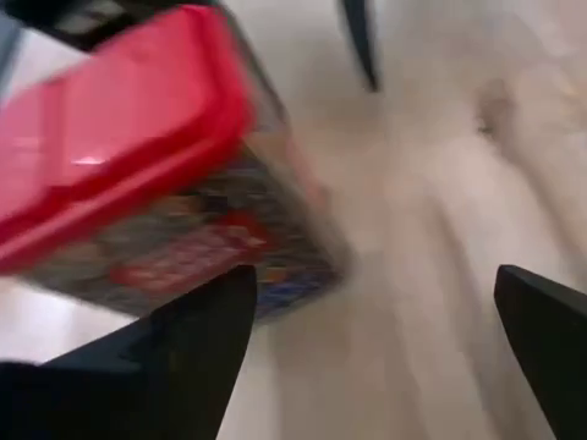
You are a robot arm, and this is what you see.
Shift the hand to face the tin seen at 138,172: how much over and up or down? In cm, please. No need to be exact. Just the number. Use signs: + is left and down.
[5, -4]
